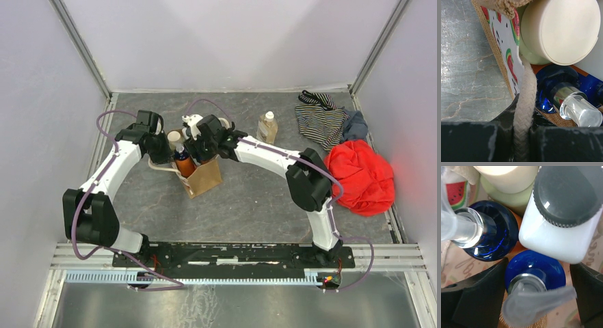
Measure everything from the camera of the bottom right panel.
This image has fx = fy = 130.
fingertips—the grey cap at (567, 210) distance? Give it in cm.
Approx. 9.4 centimeters
